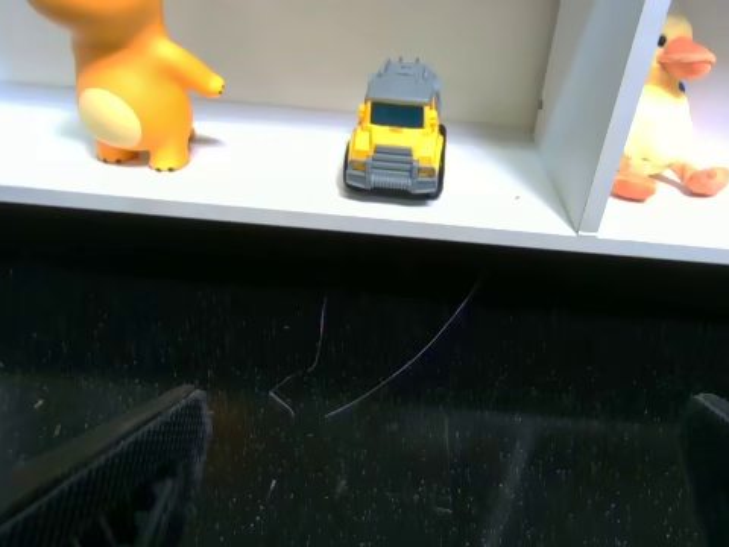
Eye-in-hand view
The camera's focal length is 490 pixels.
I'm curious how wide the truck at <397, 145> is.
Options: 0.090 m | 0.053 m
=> 0.053 m
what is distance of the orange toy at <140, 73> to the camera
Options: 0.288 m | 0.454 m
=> 0.288 m
